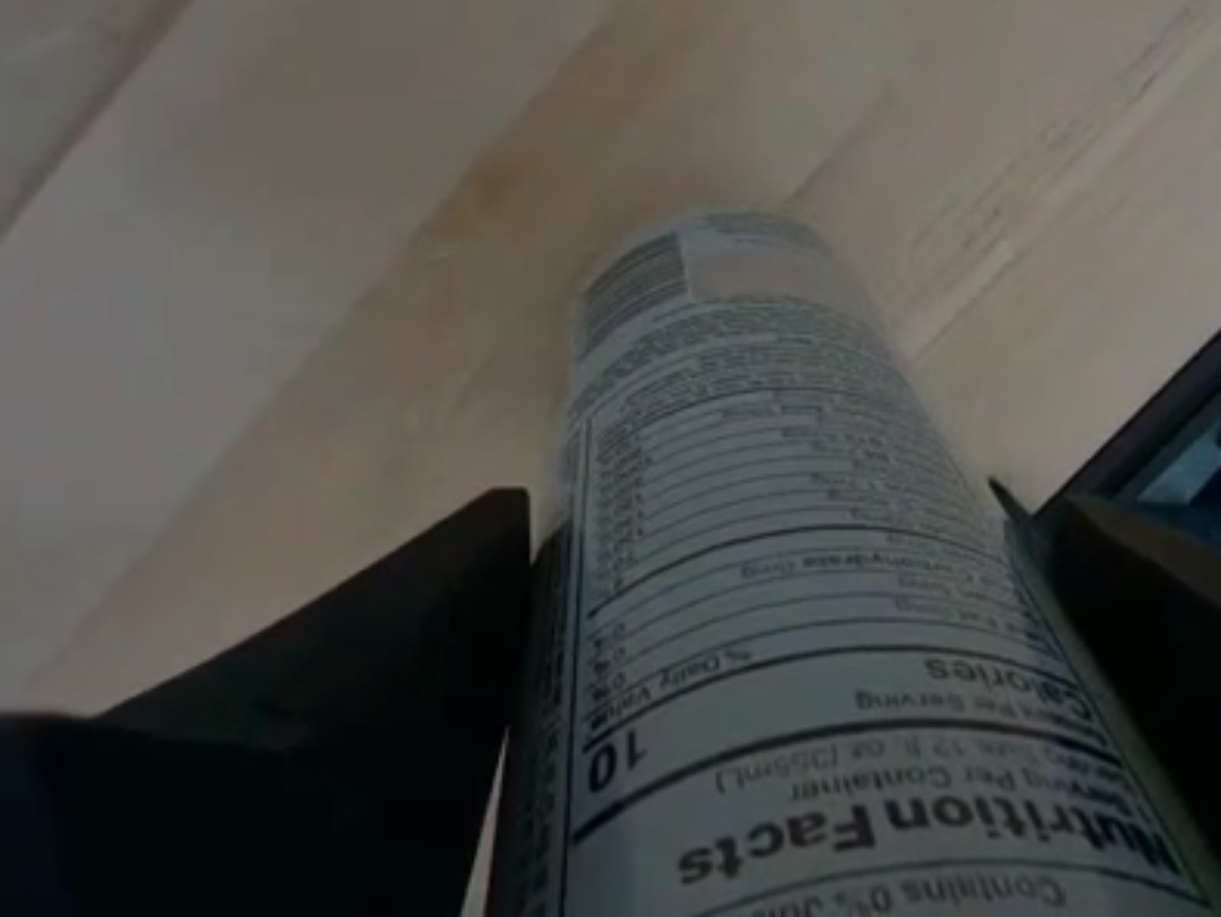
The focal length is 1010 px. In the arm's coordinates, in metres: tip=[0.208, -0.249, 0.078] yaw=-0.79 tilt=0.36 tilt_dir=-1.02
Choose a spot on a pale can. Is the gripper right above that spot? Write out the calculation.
Pale can: at (763, 472)
Spot straight below the gripper: (618, 292)
Error right in the image ~ -0.009 m (measured in the arm's xy plane; from this camera angle, the point appears right of the landing spot)
Error up in the image ~ 0.016 m (measured in the arm's xy plane; from this camera angle, the point appears below the landing spot)
Image right, in the arm's axes = (cos(yaw), sin(yaw)) = (cos(-0.79), sin(-0.79)) = (0.704, -0.710)
Image up, in the arm's axes = (-sin(yaw), cos(yaw)) = (0.710, 0.704)
Move = error right * image right + error up * image up = -0.009 * (0.704, -0.710) + 0.016 * (0.710, 0.704) = (0.005, 0.018) m
New position = tip + move = (0.208, -0.249) + (0.005, 0.018) = (0.213, -0.231) m
Distance to move = sqrt(0.005**2 + 0.018**2) = 0.019 m
Lined up (within 0.02 m)? 0.019 < 0.02, so yes
